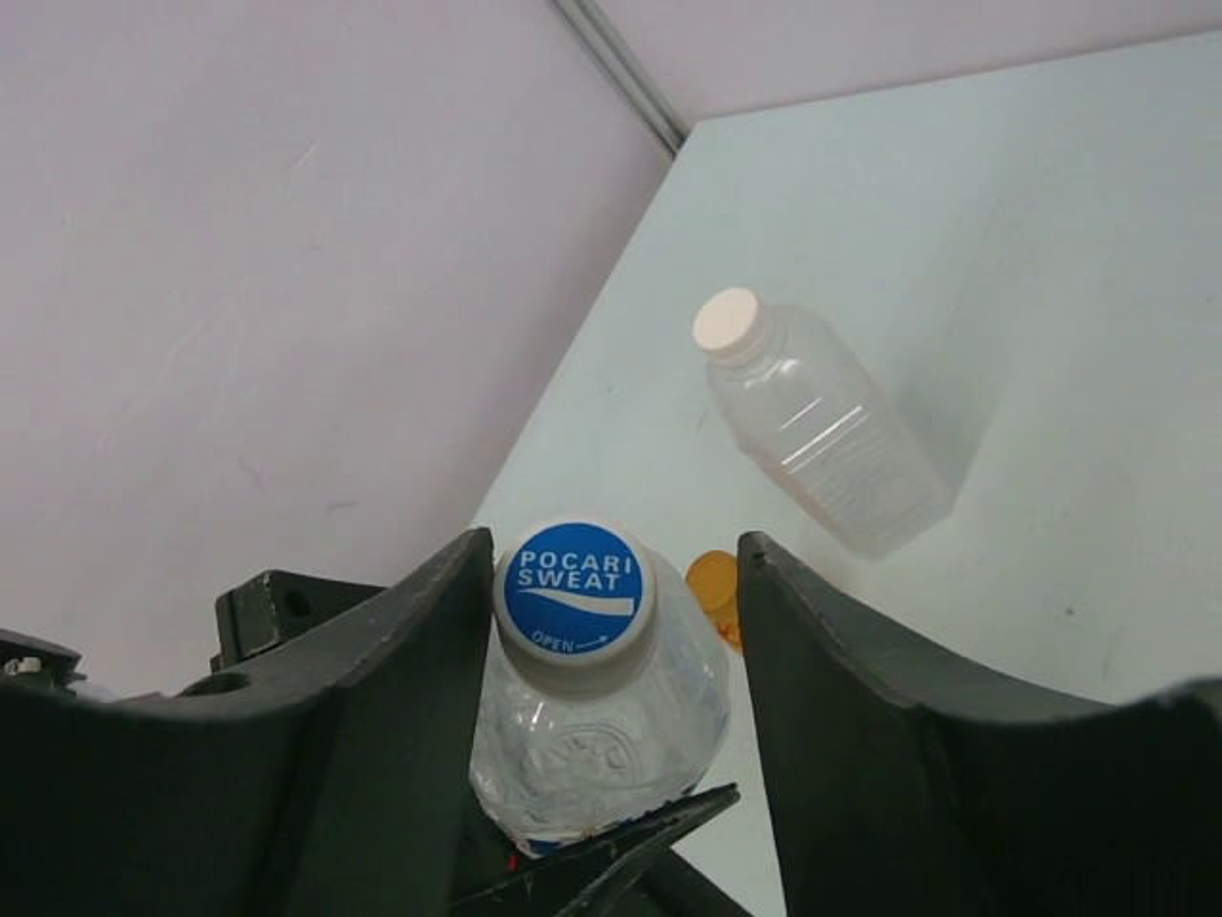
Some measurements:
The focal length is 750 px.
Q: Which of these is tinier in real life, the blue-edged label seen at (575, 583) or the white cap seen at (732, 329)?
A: The blue-edged label.
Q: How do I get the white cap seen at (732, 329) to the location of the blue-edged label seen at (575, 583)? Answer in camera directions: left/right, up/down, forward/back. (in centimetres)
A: 6.5 cm to the left, then 9.0 cm down, then 23.3 cm back.
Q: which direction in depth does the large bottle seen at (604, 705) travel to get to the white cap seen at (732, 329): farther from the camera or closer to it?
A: Farther.
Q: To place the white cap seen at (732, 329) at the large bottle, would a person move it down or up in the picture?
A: Down.
